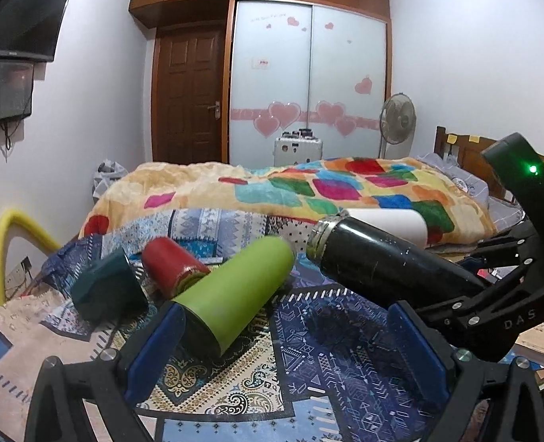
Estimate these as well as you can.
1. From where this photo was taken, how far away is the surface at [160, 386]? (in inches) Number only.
6.3
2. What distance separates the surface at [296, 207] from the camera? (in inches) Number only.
25.0
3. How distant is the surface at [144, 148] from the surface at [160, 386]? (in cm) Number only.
288.2
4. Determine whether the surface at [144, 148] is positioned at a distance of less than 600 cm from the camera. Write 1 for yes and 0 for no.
1
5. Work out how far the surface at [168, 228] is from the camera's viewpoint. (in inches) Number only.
20.8
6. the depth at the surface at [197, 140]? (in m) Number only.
2.580
